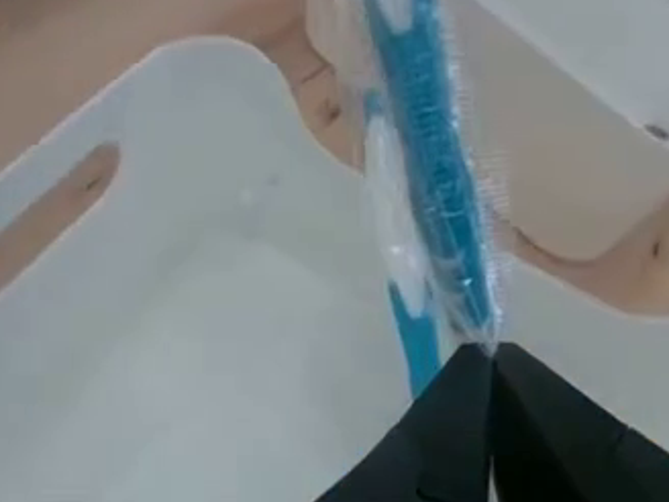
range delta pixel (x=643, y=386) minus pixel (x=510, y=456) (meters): 0.109
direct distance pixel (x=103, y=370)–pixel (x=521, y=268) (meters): 0.130
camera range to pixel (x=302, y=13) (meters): 0.328
